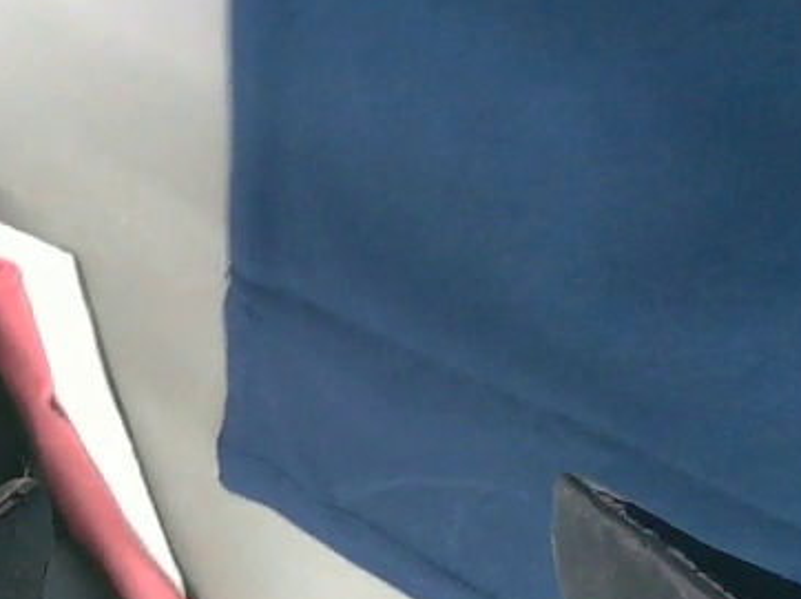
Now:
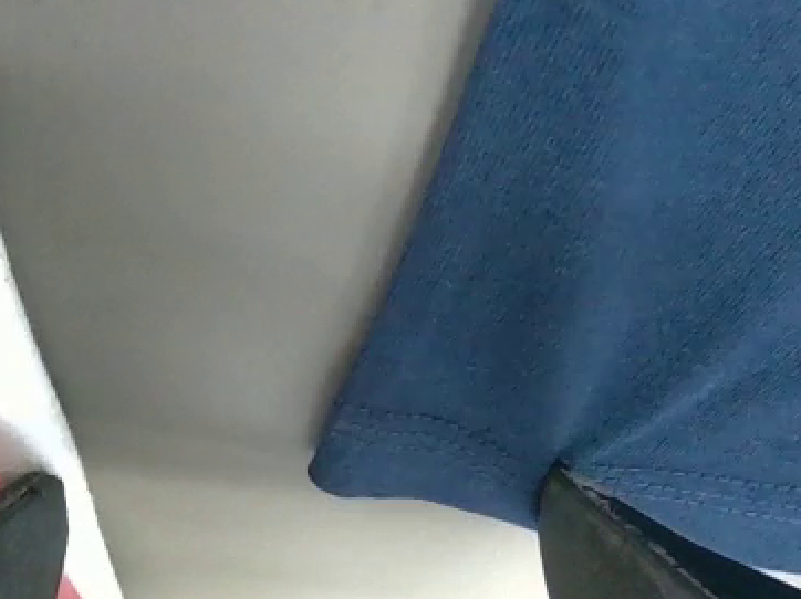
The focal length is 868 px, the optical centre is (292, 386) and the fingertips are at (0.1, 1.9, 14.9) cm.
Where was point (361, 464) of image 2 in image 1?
[237, 475]
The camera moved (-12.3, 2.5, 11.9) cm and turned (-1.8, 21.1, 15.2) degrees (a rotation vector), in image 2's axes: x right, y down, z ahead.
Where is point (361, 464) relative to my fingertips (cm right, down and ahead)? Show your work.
Match in image 1: (237, 475)
Lens distortion: small
Corrected for the turn = (237, 475) rotated by (1.8, -21.1, -15.2) degrees = (-77, 512)
Parallax in x = -77 − 361 = -438 px
Pixels from centre = -77 − 292 = -369 px
Depth = (focal length × move right − pixels from centre × move ahead) ÷ parallax = (868 × (-12.3) − (-369) × 11.9) ÷ (-438) = (-10676.4 − (-4391.1)) ÷ (-438) = -6285.3 ÷ (-438) = 14.3 cm
Right of the camera = (x − centre x) × depth ÷ focal length = (361 − 292) × 14.3 ÷ 868 = 1.1 cm
Down from the camera = (y − centre y) × depth ÷ focal length = (464 − 386) × 14.3 ÷ 868 = 1.3 cm
Offset = (right, down, depth) − fingertips = (1.1, 1.3, 14.3) − (0.1, 1.9, 14.9) = (1.0, -0.6, -0.6) cm
Is that point where the fingertips would close? yes
